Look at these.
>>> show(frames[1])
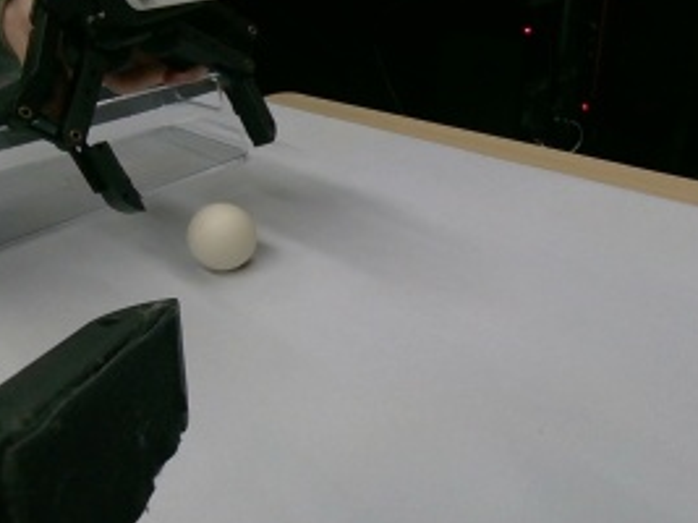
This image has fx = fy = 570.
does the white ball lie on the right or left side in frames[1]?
left
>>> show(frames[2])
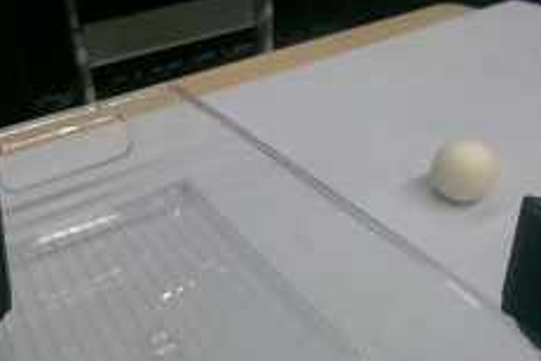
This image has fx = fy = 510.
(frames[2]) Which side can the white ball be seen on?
right
